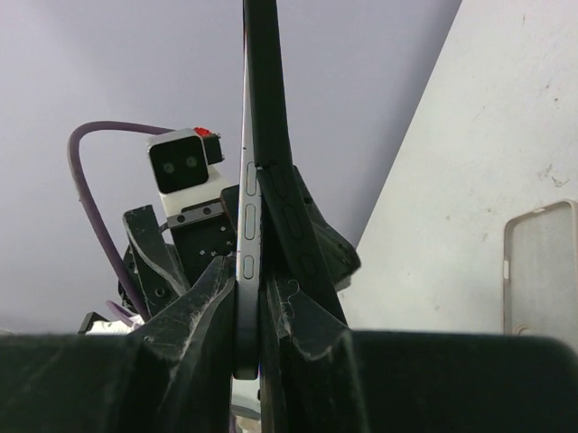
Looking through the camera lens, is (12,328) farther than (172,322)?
Yes

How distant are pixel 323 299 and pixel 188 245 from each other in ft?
0.60

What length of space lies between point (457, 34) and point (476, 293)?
0.46 m

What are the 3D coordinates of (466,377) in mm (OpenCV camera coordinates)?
(14, 13, 33)

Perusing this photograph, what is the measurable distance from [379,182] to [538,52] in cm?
36.2

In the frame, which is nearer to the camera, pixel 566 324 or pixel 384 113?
pixel 566 324

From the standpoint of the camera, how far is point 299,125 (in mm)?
745

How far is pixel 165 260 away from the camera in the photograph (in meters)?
0.23

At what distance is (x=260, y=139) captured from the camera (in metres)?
0.13

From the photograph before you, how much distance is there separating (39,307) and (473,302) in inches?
30.24

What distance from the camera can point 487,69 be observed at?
1.830 ft

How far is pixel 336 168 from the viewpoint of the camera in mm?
776

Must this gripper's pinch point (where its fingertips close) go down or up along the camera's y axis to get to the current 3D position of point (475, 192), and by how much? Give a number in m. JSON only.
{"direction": "up", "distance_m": 0.047}

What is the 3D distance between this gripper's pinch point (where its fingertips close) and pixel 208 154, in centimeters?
18.1

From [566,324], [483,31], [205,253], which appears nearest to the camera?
[205,253]

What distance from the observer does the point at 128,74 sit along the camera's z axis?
0.67 meters

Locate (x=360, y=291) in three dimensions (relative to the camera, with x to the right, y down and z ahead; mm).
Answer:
(124, 132, 701)

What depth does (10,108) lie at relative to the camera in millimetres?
647

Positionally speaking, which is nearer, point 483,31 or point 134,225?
point 134,225

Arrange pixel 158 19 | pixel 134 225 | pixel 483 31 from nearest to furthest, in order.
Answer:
pixel 134 225 → pixel 483 31 → pixel 158 19

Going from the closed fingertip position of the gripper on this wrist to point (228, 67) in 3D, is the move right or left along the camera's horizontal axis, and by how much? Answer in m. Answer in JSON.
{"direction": "left", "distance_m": 0.094}

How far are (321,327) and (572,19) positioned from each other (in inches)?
20.51

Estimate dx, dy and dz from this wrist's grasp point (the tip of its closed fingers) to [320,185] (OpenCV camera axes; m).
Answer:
(0.075, -0.079, 0.632)

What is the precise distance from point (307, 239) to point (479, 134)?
48.0 centimetres

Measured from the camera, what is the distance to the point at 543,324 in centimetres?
35.3

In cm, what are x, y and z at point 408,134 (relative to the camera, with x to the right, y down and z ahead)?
(21.2, -14.6, 72.0)

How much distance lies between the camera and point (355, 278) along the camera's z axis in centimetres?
74.0
